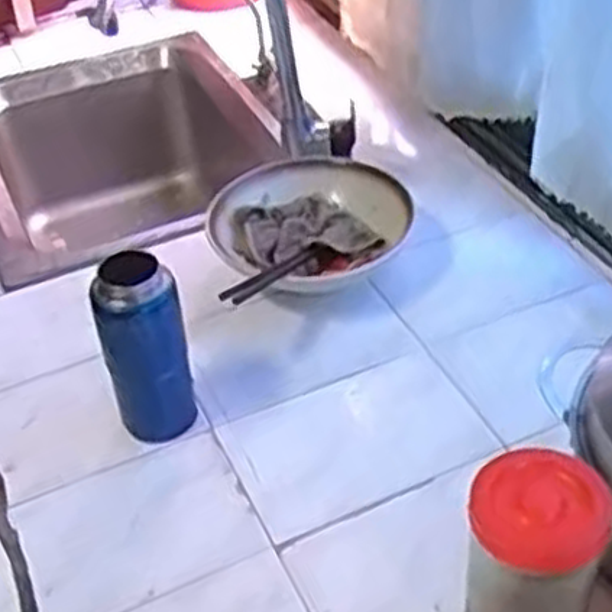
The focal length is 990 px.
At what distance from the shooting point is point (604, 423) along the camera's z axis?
71.8 cm

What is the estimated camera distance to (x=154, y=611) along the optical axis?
76.2cm

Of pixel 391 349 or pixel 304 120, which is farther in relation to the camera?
pixel 304 120

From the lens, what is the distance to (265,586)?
0.77m

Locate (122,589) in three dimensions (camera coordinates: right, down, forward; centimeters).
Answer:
(-14.3, 22.1, 77.3)

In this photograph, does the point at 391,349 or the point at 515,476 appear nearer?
the point at 515,476

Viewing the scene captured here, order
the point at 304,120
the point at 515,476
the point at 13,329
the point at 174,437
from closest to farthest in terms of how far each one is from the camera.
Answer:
1. the point at 515,476
2. the point at 174,437
3. the point at 13,329
4. the point at 304,120

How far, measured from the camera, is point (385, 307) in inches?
37.58

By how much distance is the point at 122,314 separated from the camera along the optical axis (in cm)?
78.9

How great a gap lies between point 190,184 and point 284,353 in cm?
61.6

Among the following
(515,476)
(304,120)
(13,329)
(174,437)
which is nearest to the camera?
(515,476)

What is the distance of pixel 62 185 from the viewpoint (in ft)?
4.77

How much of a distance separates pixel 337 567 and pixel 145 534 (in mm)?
162

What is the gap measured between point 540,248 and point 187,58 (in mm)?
656

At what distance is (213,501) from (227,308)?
221 mm

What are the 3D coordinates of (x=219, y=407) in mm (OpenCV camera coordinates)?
(-79, 94, 911)

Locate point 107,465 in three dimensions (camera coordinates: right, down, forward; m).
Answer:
(-0.172, 0.139, 0.868)

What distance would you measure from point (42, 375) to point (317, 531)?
0.33m

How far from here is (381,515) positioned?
0.80m

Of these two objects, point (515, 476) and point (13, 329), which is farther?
point (13, 329)

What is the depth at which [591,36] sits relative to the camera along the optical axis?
91.5 centimetres

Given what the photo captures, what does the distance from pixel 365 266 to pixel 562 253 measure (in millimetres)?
225

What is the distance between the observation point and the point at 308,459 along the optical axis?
854 mm
